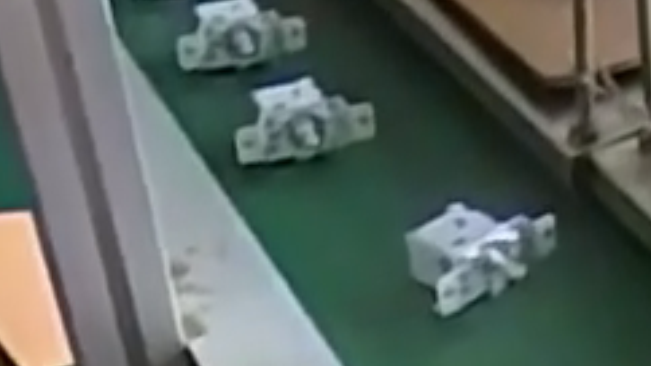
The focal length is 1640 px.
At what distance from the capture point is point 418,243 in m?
0.702

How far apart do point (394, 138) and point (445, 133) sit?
29mm

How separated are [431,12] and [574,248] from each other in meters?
0.163

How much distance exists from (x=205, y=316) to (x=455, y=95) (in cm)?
18.3

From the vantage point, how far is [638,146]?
2.387ft

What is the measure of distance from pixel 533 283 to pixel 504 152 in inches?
2.99

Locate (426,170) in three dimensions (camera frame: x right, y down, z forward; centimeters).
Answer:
(4.7, -0.6, 77.3)

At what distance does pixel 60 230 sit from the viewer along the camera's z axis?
630mm

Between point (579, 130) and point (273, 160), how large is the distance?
0.493 ft

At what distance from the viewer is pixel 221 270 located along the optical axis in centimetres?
72.4

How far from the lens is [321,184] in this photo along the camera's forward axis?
79.7 centimetres

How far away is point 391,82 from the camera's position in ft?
2.688

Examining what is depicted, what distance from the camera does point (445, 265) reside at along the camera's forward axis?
69.0cm

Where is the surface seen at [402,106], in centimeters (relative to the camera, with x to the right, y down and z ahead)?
(3.8, -3.8, 81.1)

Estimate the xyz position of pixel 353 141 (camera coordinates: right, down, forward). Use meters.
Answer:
(0.014, -0.020, 0.795)

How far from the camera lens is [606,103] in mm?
751

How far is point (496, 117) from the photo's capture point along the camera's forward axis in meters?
0.766
